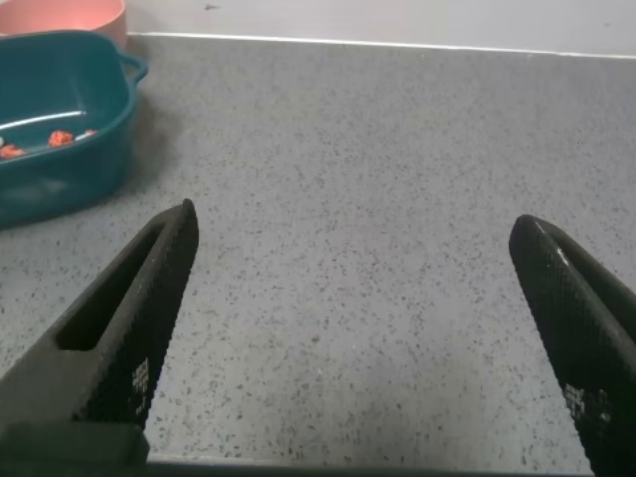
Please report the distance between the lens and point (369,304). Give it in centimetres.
Its depth is about 31.2 cm.
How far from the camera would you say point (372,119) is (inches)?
Roughly 19.0 in.
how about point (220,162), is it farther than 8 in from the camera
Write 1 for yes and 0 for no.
1
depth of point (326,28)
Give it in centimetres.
The depth is 59.1 cm.
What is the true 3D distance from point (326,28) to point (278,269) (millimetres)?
roughly 408 mm
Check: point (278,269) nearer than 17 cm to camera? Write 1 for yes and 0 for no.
0
